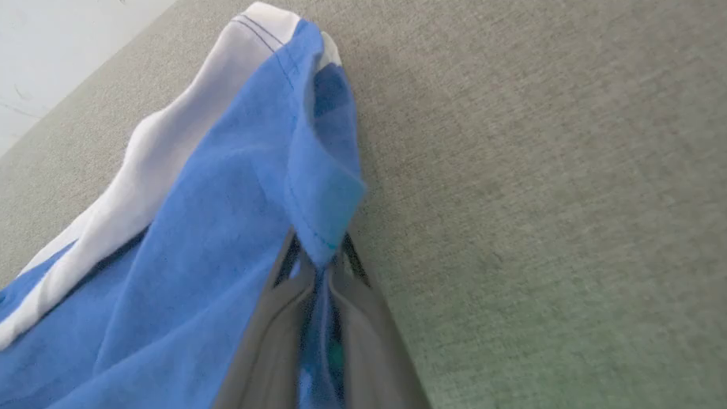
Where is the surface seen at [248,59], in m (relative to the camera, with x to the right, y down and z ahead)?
(-0.047, -0.059, 0.152)

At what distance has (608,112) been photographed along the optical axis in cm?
11.6

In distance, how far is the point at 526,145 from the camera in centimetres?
12.3

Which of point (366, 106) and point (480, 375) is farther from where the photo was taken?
point (366, 106)

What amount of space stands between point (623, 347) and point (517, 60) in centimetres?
8.9

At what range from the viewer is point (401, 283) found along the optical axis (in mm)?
126

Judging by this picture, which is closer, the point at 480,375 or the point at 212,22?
the point at 480,375

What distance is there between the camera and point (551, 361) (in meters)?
0.105

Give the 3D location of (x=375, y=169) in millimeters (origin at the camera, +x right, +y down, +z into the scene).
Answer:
(4, -13, 142)

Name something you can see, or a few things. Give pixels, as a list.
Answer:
- garment [175, 289]

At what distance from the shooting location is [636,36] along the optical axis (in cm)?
12.0

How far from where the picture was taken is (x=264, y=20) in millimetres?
154

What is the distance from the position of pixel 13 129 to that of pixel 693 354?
0.778 metres

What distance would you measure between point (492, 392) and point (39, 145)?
1.310 feet

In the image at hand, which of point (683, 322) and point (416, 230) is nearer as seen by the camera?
point (683, 322)

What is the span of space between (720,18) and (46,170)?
387mm

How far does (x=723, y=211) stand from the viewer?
9.9cm

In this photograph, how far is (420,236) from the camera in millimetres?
128
